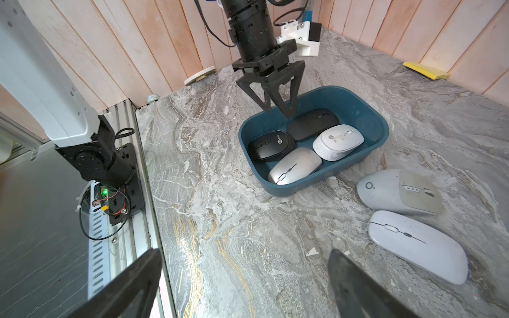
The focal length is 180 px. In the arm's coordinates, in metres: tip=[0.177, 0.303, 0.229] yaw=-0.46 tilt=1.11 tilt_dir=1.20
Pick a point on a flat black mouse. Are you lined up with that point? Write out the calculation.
Flat black mouse: pixel (314, 124)
Spot straight below the gripper: (270, 284)
Offset right in the image ~ 0.117 m
Offset up in the image ~ 0.270 m
Image right, in the arm's axes = (cos(yaw), sin(yaw)) = (cos(-0.46), sin(-0.46)) = (0.896, -0.444)
Image up, in the arm's axes = (-sin(yaw), cos(yaw)) = (0.444, 0.896)
Move = offset right * image right + offset up * image up = 0.117 * (0.896, -0.444) + 0.270 * (0.444, 0.896) = (0.225, 0.190) m
Goal = tip + move = (0.177, 0.303) + (0.225, 0.190) = (0.402, 0.493) m
Distance to move = sqrt(0.225**2 + 0.190**2) = 0.294 m
Lined up (within 0.02 m)? 0.294 >= 0.02, so no
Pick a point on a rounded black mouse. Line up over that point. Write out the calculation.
Rounded black mouse: pixel (271, 146)
Spot straight below the gripper: (270, 284)
Offset right in the image ~ 0.021 m
Offset up in the image ~ 0.219 m
Image right, in the arm's axes = (cos(yaw), sin(yaw)) = (cos(-0.46), sin(-0.46)) = (0.896, -0.444)
Image up, in the arm's axes = (-sin(yaw), cos(yaw)) = (0.444, 0.896)
Move = offset right * image right + offset up * image up = 0.021 * (0.896, -0.444) + 0.219 * (0.444, 0.896) = (0.116, 0.187) m
Goal = tip + move = (0.177, 0.303) + (0.116, 0.187) = (0.293, 0.490) m
Distance to move = sqrt(0.116**2 + 0.187**2) = 0.220 m
Lined up before moving (within 0.02 m)? 0.220 >= 0.02, so no
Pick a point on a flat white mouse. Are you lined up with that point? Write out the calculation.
Flat white mouse: pixel (418, 245)
Spot straight below the gripper: (270, 284)
Offset right in the image ~ 0.205 m
Offset up in the image ~ 0.040 m
Image right, in the arm's axes = (cos(yaw), sin(yaw)) = (cos(-0.46), sin(-0.46)) = (0.896, -0.444)
Image up, in the arm's axes = (-sin(yaw), cos(yaw)) = (0.444, 0.896)
Move = offset right * image right + offset up * image up = 0.205 * (0.896, -0.444) + 0.040 * (0.444, 0.896) = (0.201, -0.055) m
Goal = tip + move = (0.177, 0.303) + (0.201, -0.055) = (0.378, 0.248) m
Distance to move = sqrt(0.201**2 + (-0.055)**2) = 0.208 m
Lined up (within 0.02 m)? 0.208 >= 0.02, so no
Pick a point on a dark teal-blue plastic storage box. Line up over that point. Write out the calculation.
Dark teal-blue plastic storage box: pixel (300, 186)
Spot straight below the gripper: (270, 284)
Offset right in the image ~ 0.062 m
Offset up in the image ~ 0.127 m
Image right, in the arm's axes = (cos(yaw), sin(yaw)) = (cos(-0.46), sin(-0.46)) = (0.896, -0.444)
Image up, in the arm's axes = (-sin(yaw), cos(yaw)) = (0.444, 0.896)
Move = offset right * image right + offset up * image up = 0.062 * (0.896, -0.444) + 0.127 * (0.444, 0.896) = (0.112, 0.086) m
Goal = tip + move = (0.177, 0.303) + (0.112, 0.086) = (0.289, 0.389) m
Distance to move = sqrt(0.112**2 + 0.086**2) = 0.141 m
Lined up before moving (within 0.02 m)? 0.141 >= 0.02, so no
